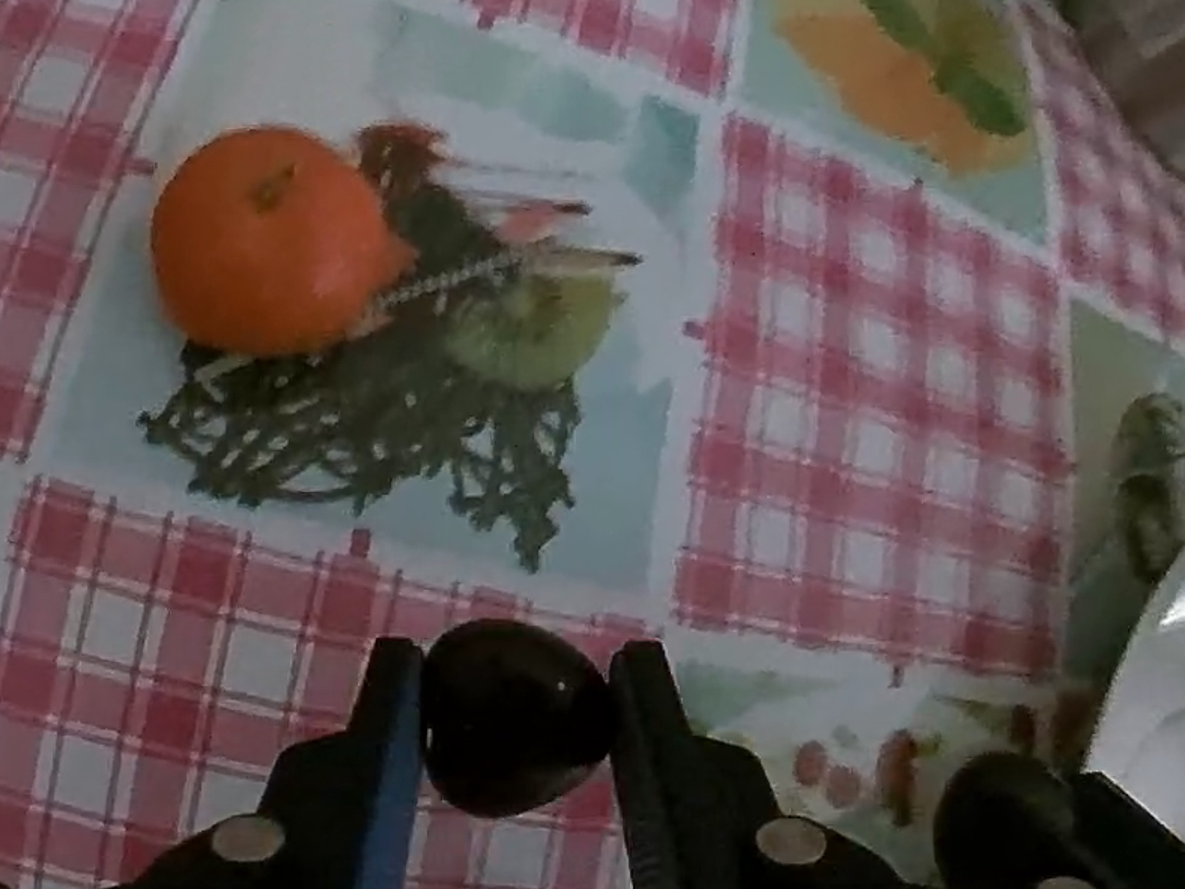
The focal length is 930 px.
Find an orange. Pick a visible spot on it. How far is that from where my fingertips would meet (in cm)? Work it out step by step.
Where the fingertips would meet: pixel (504, 661), depth ≈ 13.1 cm
Orange: pixel (268, 235), depth ≈ 13.8 cm
Forward = object depth − fingertip depth = 13.8 − 13.1 = 0.7 cm
Right of the fingertips ≈ -3.7 cm
Down from the fingertips ≈ -6.3 cm
Distance = √(forward² + right² + down²) = √(0.7² + (-3.7)² + (-6.3)²) = 7.3 cm
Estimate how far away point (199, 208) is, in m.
0.137
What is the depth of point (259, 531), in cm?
15.7
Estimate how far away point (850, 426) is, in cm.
20.2
